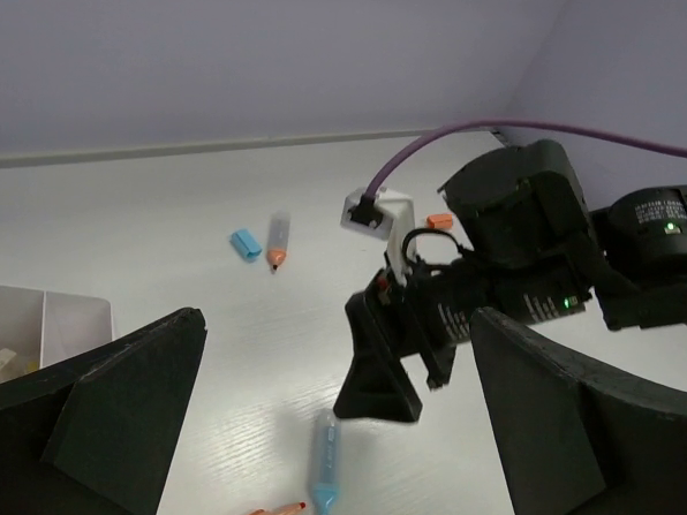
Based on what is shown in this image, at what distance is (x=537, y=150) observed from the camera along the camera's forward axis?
0.823 ft

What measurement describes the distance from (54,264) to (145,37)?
304 millimetres

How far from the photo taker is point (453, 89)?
88.7 cm

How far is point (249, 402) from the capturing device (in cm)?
44.5

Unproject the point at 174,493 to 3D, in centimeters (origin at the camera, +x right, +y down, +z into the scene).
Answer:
(-14.3, 20.0, 37.7)

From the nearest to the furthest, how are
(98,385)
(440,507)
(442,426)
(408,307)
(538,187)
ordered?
(98,385) → (538,187) → (408,307) → (440,507) → (442,426)

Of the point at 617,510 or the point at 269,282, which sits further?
the point at 269,282

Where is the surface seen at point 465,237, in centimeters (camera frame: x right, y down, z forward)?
(19.1, -3.1, 70.4)

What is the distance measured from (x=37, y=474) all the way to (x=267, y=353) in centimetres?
41.9

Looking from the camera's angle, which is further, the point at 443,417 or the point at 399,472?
the point at 443,417

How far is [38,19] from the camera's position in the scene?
1.682ft

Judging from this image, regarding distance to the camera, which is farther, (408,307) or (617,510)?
(408,307)

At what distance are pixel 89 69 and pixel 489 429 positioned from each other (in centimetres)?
64.8

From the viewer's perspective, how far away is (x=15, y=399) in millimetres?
75

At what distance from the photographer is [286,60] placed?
2.243ft

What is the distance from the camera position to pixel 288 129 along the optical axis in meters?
0.783

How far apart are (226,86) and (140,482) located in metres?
0.655

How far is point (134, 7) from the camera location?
54.4 centimetres

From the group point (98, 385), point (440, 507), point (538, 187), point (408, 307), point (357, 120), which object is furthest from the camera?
point (357, 120)

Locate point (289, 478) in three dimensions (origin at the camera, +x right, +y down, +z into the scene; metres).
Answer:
(-0.049, 0.202, 0.407)

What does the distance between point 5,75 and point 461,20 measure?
0.670 meters

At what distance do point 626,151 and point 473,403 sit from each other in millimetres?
579

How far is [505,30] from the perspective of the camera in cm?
83.0
